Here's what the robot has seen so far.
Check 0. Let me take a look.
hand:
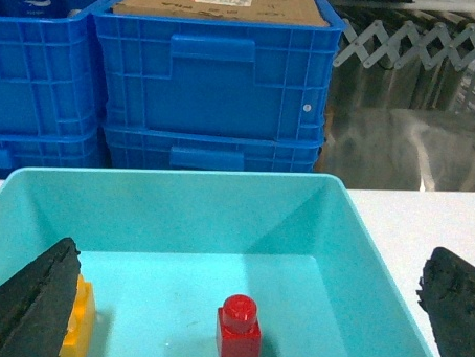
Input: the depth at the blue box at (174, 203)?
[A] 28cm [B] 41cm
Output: B
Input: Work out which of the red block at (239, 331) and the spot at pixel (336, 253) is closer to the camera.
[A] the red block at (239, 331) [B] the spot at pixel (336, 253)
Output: A
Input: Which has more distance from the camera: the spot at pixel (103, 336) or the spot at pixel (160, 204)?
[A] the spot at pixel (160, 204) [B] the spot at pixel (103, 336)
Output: A
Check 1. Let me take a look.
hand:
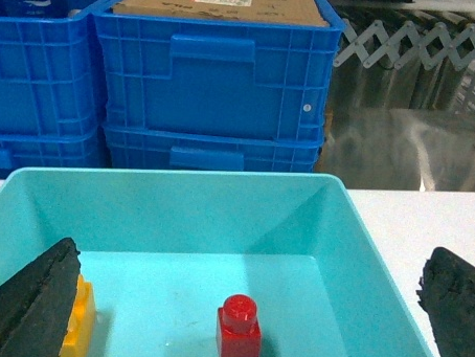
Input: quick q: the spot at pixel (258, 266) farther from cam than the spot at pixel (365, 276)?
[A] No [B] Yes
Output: B
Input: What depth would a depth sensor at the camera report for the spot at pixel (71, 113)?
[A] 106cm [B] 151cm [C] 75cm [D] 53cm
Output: D
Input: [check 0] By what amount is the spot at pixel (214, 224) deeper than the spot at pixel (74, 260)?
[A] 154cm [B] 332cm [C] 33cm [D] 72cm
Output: C
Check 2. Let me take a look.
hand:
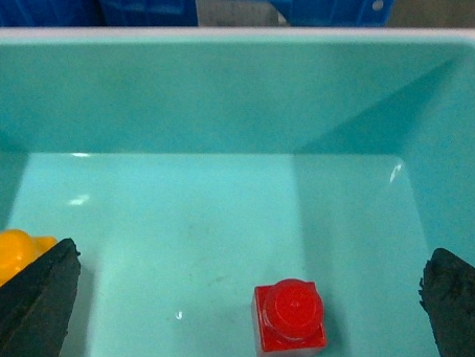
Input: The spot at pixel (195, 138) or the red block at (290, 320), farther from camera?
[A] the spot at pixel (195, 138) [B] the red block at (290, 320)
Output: A
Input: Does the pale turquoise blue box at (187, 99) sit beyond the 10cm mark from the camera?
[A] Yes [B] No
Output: A
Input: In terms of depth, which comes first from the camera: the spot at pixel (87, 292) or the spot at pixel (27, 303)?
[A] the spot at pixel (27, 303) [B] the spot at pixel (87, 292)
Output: A
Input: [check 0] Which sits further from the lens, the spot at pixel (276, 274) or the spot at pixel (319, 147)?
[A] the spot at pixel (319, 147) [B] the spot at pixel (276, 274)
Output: A
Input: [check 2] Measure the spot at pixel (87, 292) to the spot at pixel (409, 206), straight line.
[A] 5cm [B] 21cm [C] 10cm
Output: B
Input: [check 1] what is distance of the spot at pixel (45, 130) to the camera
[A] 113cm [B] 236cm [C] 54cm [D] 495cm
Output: C
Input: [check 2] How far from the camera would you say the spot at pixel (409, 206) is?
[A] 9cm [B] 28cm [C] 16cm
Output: B
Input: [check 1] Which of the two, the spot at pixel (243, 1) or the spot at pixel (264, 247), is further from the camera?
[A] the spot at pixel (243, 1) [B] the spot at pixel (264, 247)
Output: A
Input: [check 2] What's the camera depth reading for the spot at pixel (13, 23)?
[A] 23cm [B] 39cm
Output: B
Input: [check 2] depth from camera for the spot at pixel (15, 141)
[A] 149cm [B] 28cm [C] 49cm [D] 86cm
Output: B
